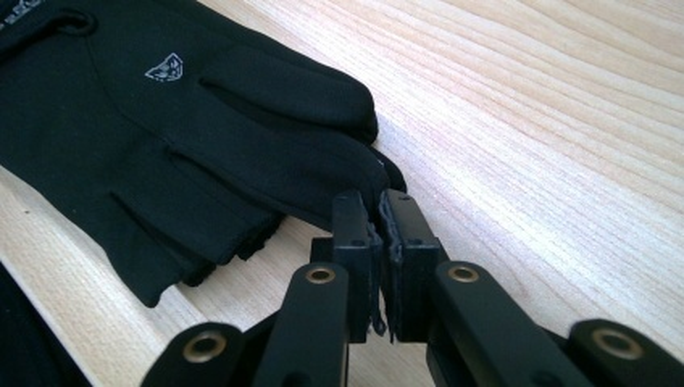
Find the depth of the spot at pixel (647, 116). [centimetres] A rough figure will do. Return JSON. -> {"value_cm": 14}
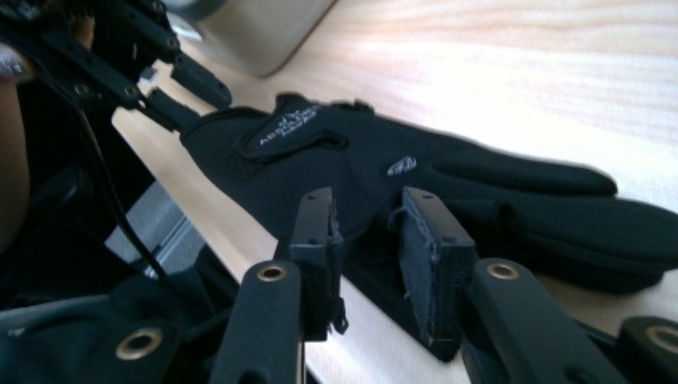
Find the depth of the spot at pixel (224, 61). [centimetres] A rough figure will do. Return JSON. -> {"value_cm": 36}
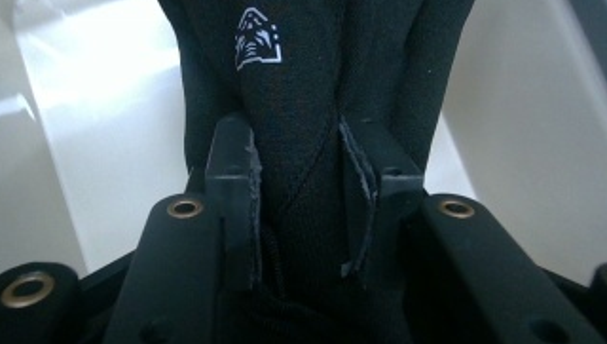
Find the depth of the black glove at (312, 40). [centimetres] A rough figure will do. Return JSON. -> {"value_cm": 9}
